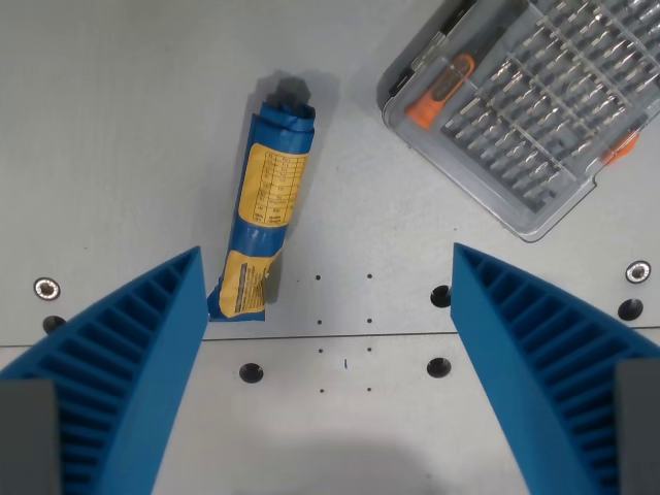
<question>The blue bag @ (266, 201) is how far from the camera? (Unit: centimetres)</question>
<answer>37.4 cm</answer>
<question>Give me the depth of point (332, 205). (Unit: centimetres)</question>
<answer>41.2 cm</answer>
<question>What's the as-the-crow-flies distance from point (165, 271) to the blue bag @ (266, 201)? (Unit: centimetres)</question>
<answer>24.2 cm</answer>
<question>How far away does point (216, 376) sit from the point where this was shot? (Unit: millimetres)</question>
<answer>473 mm</answer>
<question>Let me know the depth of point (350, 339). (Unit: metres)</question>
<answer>0.461 m</answer>
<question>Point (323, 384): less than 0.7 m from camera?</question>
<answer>yes</answer>
